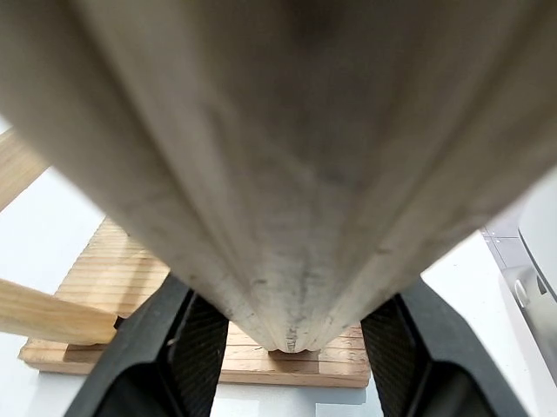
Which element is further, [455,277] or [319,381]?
[455,277]

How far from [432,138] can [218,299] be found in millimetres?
58

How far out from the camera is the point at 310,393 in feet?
0.553

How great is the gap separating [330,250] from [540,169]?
0.034 metres

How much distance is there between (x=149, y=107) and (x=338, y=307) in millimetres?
60

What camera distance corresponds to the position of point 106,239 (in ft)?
0.752

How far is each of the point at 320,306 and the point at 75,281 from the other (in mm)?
212

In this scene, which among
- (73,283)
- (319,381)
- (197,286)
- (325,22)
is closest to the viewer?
(325,22)

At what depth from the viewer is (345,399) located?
0.546 feet

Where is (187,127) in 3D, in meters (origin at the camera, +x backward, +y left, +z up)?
(-0.036, 0.014, 0.014)

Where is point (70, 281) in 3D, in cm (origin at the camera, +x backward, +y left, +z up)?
(-19.9, 16.3, -4.2)

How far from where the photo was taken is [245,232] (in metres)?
0.047

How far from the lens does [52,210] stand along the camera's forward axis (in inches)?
11.23

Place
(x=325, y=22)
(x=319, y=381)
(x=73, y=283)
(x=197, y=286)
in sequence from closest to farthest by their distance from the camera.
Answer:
(x=325, y=22) → (x=197, y=286) → (x=319, y=381) → (x=73, y=283)

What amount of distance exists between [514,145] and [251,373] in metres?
0.167

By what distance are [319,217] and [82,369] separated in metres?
0.217

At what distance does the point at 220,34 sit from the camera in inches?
1.23

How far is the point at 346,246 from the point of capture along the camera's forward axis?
0.049m

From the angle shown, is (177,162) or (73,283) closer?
(177,162)

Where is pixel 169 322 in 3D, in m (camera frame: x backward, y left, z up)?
(-0.059, 0.026, -0.022)

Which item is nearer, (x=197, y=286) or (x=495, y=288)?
(x=197, y=286)

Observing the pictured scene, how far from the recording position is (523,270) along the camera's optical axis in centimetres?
22.8

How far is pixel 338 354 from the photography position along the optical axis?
14.7cm
